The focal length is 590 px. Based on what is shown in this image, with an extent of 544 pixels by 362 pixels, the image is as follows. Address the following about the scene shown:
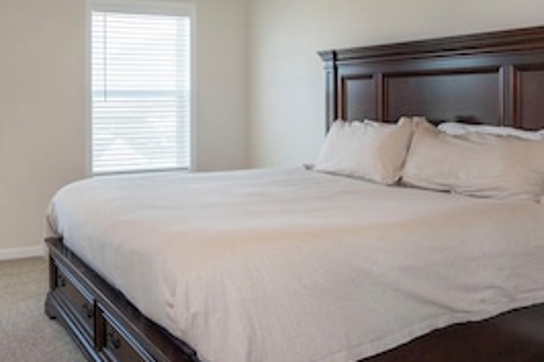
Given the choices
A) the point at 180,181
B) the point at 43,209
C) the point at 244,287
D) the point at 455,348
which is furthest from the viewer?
the point at 43,209

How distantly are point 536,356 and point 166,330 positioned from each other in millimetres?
1689

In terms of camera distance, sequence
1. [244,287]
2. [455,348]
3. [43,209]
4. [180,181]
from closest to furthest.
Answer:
1. [244,287]
2. [455,348]
3. [180,181]
4. [43,209]

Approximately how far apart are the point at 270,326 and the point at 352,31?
2985 millimetres

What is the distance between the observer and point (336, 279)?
2.16m

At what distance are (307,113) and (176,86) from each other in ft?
4.22

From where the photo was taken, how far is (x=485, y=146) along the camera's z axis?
3.16m

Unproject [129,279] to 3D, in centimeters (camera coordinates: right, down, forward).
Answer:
(-56, 38, 229)

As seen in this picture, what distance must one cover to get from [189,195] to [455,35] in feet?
6.31

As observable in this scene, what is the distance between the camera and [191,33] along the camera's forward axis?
536 cm

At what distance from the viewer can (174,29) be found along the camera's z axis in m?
5.30

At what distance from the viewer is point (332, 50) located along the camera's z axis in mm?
4569

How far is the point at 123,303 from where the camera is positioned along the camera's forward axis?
2456 mm

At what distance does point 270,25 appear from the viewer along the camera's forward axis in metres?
5.33

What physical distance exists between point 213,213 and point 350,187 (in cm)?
105

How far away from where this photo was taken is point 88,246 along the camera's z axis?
2722 mm

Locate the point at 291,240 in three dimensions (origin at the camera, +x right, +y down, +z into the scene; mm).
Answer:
(52, 198, 2150)

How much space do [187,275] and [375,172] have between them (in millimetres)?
1855

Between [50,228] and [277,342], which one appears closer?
[277,342]

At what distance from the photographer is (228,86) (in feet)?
18.5

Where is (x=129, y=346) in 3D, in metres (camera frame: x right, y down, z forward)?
(-0.57, 0.64, 2.36)

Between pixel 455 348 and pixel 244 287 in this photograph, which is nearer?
pixel 244 287
